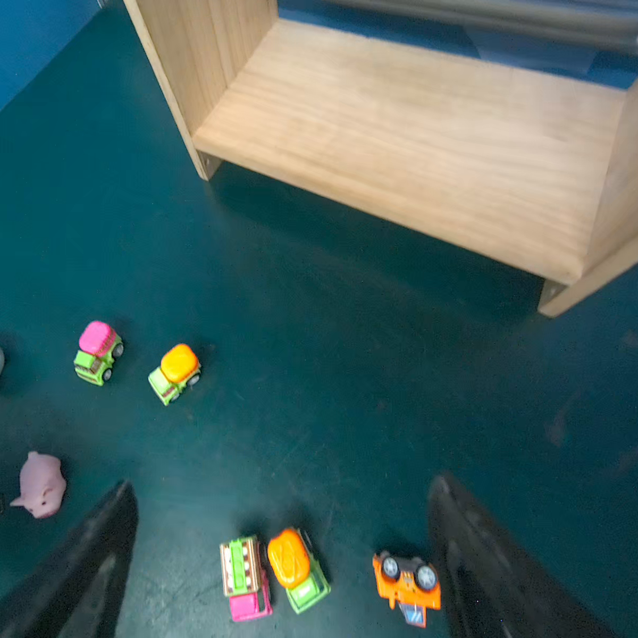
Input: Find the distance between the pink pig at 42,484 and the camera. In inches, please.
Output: 11.8 in
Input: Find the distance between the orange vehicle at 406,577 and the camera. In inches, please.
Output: 9.6 in
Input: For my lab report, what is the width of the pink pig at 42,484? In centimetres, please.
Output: 3.7 cm
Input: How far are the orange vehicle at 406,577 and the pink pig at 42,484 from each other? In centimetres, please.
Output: 29.2 cm
